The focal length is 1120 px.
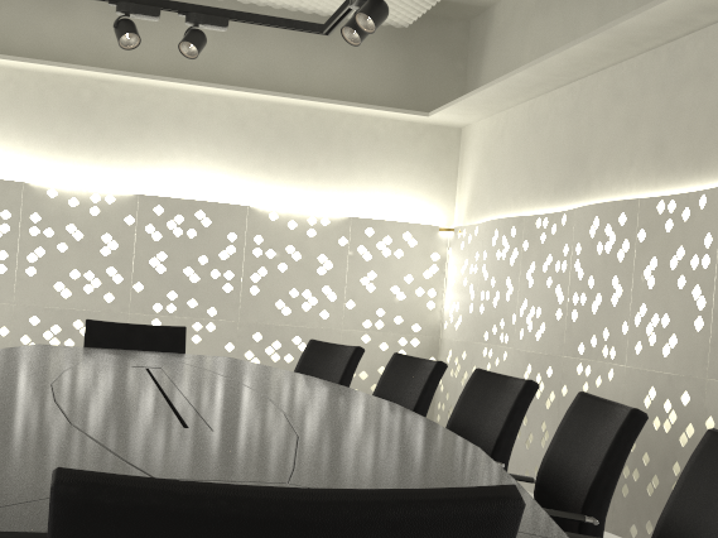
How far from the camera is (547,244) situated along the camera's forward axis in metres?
5.18

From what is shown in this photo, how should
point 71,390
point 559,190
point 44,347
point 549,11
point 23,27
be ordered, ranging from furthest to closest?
point 23,27, point 549,11, point 559,190, point 44,347, point 71,390

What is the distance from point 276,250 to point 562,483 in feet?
13.6

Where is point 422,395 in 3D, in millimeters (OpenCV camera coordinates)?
(195, 392, 3441)

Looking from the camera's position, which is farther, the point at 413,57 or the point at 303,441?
the point at 413,57

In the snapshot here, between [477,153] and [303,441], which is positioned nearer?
[303,441]

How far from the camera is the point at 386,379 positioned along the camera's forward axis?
12.4ft

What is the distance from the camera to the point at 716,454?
172 centimetres

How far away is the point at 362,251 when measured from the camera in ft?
21.7

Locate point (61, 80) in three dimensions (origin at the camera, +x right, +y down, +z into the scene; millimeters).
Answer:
(-1618, -1024, 6252)

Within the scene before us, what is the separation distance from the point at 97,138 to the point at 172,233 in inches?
26.2

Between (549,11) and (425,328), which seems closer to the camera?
(549,11)

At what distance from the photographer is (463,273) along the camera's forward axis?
6284mm

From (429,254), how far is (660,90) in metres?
2.42

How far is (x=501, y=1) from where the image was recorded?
6285 millimetres

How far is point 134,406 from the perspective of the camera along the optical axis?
7.83 feet

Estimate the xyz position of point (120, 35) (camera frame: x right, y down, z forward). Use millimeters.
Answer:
(-967, -945, 4663)

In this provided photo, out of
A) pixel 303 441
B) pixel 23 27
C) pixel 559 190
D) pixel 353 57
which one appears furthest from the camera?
pixel 353 57

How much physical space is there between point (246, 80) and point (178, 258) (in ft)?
3.62

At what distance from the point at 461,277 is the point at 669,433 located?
8.37ft

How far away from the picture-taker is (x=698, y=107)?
406cm

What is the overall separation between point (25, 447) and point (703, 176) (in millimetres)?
2933

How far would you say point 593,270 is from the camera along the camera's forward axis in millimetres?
4621
